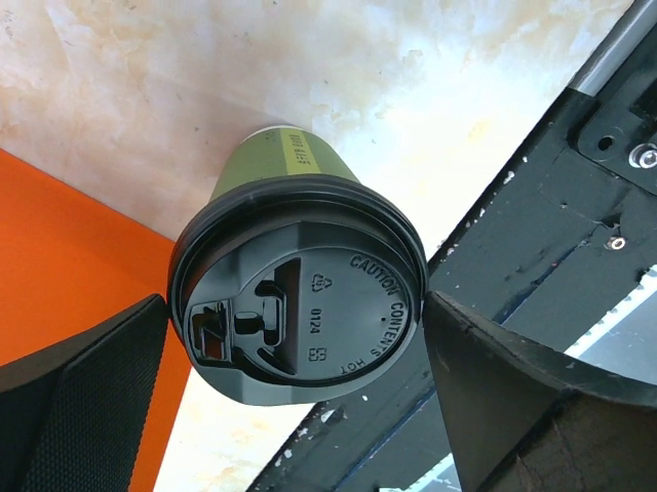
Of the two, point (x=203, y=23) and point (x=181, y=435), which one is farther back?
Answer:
It's point (x=181, y=435).
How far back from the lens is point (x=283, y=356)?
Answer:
About 13.3 centimeters.
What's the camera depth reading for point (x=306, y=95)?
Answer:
Estimated at 22.5 centimeters.
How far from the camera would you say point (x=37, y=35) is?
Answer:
Point (x=37, y=35) sits about 20.4 centimeters away.
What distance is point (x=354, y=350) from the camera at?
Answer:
It's roughly 13.6 centimeters from the lens.
